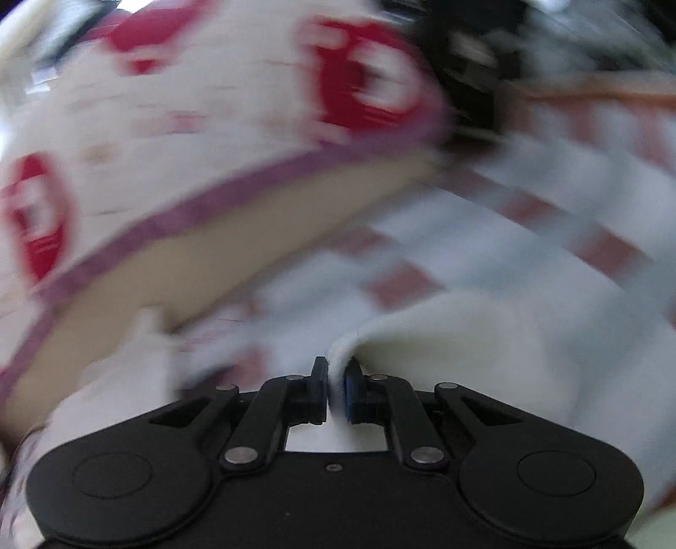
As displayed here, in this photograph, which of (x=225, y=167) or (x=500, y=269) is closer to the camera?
(x=500, y=269)

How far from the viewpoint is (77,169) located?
0.341 metres

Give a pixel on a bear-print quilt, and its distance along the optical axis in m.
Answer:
[211, 126], 0.376 m

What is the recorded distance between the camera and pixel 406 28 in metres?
0.389

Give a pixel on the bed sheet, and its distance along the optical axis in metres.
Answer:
(549,202), 0.326 metres

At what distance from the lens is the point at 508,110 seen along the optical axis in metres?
0.412

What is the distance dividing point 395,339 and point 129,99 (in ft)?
1.550

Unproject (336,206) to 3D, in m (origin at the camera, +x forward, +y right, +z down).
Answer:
(0.494, 0.004, -0.125)

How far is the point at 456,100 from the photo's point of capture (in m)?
0.492

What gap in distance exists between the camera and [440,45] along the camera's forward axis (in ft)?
1.285

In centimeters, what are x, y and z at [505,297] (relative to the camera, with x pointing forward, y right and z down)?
(26.1, 15.8, 1.2)

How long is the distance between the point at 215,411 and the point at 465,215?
39.9 cm

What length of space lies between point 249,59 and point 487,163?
0.415 m

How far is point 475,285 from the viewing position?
29.1 cm

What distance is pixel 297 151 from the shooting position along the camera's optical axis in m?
0.428

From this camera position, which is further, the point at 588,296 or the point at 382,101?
the point at 382,101

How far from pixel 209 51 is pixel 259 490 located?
0.492 m

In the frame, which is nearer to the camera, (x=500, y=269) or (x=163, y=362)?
(x=500, y=269)

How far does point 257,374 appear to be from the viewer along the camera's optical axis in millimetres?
338
